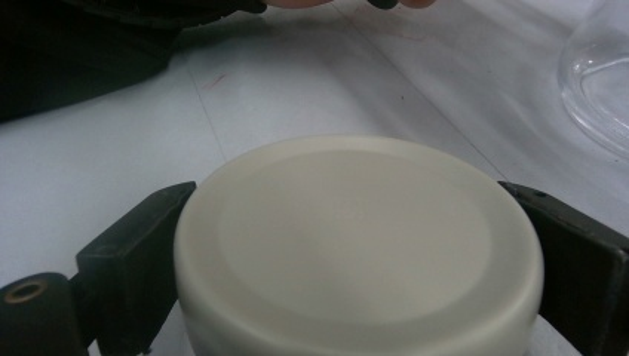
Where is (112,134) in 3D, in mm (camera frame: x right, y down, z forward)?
(-92, -20, 145)

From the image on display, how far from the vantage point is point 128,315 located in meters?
0.06

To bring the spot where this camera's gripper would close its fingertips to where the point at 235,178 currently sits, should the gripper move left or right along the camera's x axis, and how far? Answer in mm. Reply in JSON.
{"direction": "left", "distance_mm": 29}

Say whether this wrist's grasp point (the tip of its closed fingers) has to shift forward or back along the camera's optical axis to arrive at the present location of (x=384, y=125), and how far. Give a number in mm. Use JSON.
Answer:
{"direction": "forward", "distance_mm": 26}

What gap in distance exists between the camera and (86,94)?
158 millimetres

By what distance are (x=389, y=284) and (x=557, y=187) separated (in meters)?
0.10

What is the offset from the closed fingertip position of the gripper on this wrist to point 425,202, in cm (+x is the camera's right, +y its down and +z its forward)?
(1.7, -0.1, -3.7)

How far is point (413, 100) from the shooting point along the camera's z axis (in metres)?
0.14

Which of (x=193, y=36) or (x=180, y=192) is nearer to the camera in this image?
(x=180, y=192)

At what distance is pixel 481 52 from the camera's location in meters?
0.16

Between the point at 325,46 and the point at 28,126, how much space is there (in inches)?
5.87

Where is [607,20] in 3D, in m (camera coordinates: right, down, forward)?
(0.153, -0.082, 0.168)

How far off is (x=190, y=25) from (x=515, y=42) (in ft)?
0.54

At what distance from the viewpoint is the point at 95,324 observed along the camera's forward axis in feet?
0.20

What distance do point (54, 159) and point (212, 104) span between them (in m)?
0.07

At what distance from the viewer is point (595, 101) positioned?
138mm

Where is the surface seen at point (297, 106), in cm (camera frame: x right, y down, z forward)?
(-0.8, -3.3, 14.8)

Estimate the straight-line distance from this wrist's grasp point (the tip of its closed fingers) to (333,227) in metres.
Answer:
0.04

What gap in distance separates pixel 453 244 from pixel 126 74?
16.7 centimetres

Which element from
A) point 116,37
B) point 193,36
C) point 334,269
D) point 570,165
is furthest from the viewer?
point 193,36

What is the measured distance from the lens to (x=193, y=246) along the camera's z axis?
0.07m

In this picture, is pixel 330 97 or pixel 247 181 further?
pixel 330 97

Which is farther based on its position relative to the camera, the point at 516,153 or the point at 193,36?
the point at 193,36

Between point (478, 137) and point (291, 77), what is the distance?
3.51 inches

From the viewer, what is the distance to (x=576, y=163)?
0.400ft

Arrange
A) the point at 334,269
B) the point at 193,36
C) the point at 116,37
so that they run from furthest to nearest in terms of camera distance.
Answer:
the point at 193,36
the point at 116,37
the point at 334,269

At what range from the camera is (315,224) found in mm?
71
